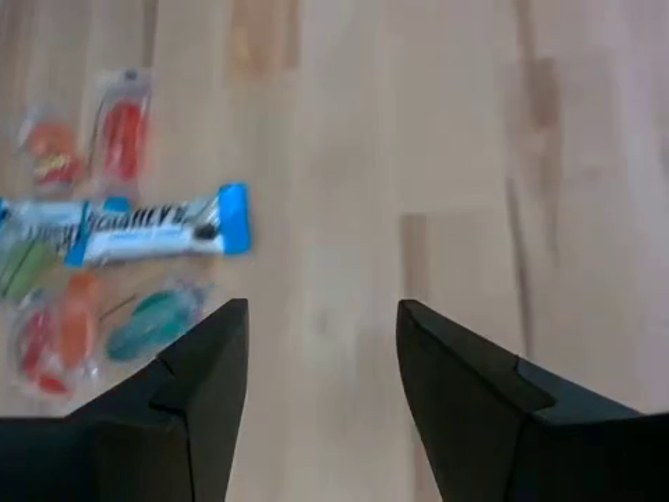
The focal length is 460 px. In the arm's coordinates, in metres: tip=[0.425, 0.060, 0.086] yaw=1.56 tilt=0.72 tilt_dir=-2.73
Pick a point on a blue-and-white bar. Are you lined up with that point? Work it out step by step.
Blue-and-white bar: pixel (112, 227)
Going straight down, the gripper lands at: (385, 348)
Gap right in the image ≈ -0.121 m
Gap up in the image ≈ 0.056 m
Image right, in the arm's axes = (cos(yaw), sin(yaw)) = (cos(1.56), sin(1.56)) = (0.011, 1.000)
Image up, in the arm's axes = (-sin(yaw), cos(yaw)) = (-1.000, 0.011)
Move = gap right × image right + gap up × image up = -0.121 × (0.011, 1.000) + 0.056 × (-1.000, 0.011) = (-0.057, -0.120) m
Target = tip + move = (0.425, 0.060) + (-0.057, -0.120) = (0.368, -0.060) m
Distance to move = √((-0.057)² + (-0.120)²) = 0.133 m
Lined up (within 0.02 m)? 0.133 ≥ 0.02, so no
